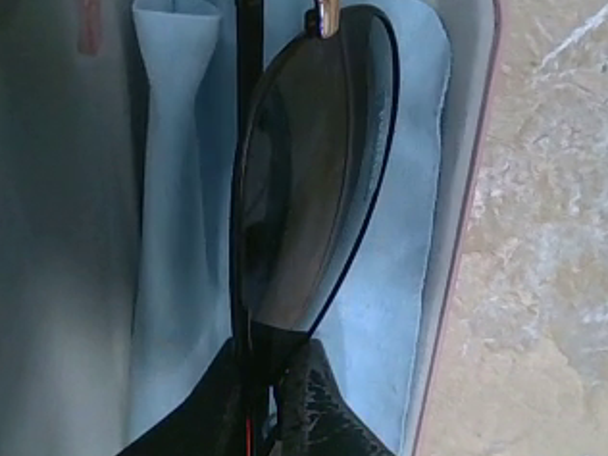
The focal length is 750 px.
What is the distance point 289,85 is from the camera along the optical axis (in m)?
0.121

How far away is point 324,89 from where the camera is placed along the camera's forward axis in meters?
0.124

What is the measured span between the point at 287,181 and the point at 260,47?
23 mm

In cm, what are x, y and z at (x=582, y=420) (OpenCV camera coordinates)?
(7.3, 5.0, 19.4)

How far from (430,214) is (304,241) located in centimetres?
3.5

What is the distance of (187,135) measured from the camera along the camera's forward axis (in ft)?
0.419

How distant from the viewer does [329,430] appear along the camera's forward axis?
9.7 cm

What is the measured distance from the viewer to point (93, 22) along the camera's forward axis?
0.442ft

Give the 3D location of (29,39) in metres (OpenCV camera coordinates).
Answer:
(-0.039, -0.027, 0.108)

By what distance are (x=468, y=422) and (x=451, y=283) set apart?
4.7cm

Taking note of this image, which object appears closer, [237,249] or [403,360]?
[237,249]

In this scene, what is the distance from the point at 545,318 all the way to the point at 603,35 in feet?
0.223

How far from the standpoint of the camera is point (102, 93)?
0.139 metres

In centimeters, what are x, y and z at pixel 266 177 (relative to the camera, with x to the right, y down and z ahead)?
(-0.6, -0.8, 12.5)

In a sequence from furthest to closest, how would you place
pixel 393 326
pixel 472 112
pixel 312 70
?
pixel 393 326
pixel 472 112
pixel 312 70

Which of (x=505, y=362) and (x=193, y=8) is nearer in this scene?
(x=193, y=8)

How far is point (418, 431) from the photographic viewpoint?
0.637 ft

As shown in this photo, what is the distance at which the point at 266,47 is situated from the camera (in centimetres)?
12.7

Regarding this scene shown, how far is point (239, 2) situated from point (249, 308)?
51mm

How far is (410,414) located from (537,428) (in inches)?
1.39

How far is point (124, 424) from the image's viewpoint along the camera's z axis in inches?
6.68

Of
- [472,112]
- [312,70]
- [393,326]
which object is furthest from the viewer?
[393,326]

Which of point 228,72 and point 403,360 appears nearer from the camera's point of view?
point 228,72
